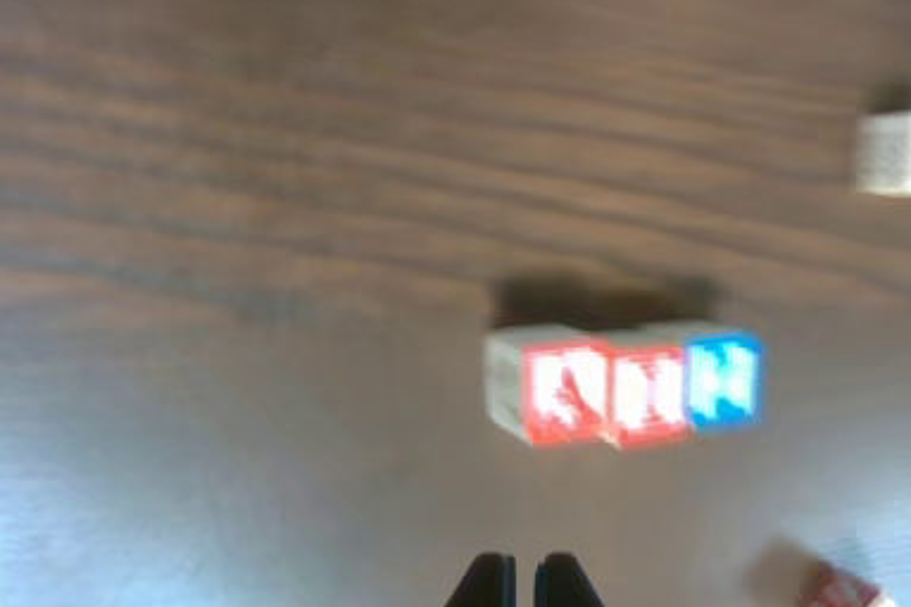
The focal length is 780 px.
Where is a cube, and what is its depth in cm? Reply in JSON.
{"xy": [548, 363], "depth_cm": 23.7}
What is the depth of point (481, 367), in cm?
26.2
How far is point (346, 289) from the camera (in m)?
0.24
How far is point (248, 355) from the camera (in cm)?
22.8
